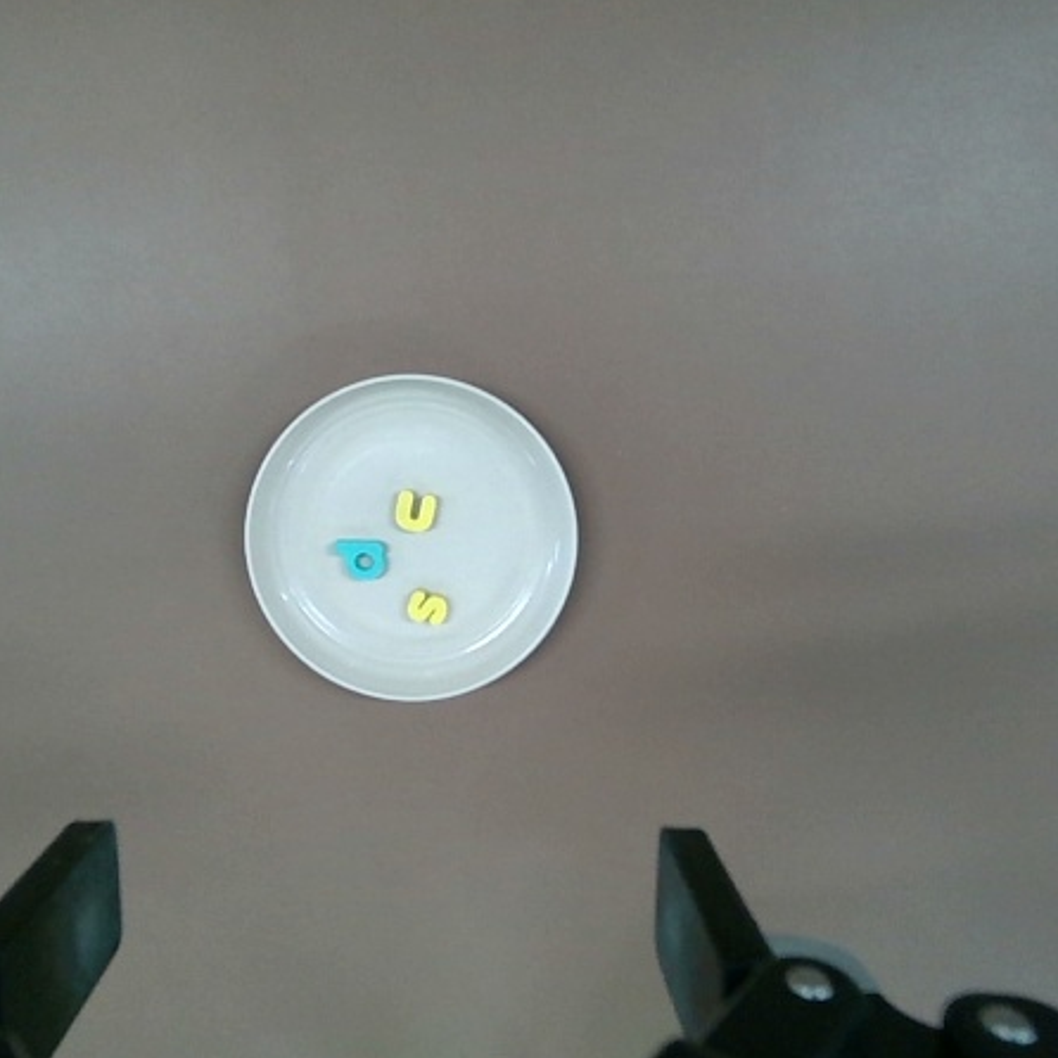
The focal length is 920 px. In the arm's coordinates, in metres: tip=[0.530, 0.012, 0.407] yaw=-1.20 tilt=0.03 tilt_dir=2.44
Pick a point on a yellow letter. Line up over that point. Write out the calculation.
Yellow letter: at (416, 520)
Spot straight below the gripper: (452, 524)
Offset right in the picture: about -0.022 m
Offset up in the picture: about 0.003 m
Picture right, in the arm's axes = (cos(yaw), sin(yaw)) = (cos(-1.20), sin(-1.20)) = (0.362, -0.932)
Picture up, in the arm's axes = (-sin(yaw), cos(yaw)) = (0.932, 0.362)
Move = offset right * picture right + offset up * picture up = -0.022 * (0.362, -0.932) + 0.003 * (0.932, 0.362) = (-0.005, 0.022) m
New position = tip + move = (0.530, 0.012) + (-0.005, 0.022) = (0.525, 0.034) m
Distance to move = sqrt((-0.005)^2 + 0.022^2) = 0.023 m
Already lined up (within 0.02 m)? 0.023 >= 0.02, so no
